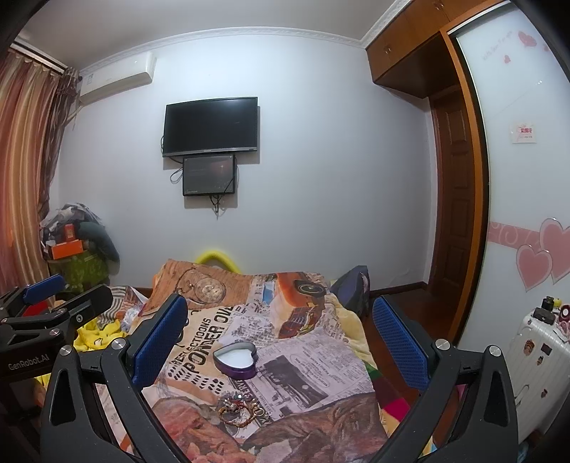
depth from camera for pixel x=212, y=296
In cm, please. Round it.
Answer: Depth: 80 cm.
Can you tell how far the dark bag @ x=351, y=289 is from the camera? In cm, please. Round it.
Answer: It's roughly 155 cm from the lens.
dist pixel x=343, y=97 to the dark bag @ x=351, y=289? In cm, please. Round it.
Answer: Straight line: 158 cm.
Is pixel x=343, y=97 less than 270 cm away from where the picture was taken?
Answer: Yes
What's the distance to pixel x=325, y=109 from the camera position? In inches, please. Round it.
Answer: Pixel x=325, y=109 sits about 61 in away.
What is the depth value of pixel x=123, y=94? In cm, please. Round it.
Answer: Estimated at 130 cm.
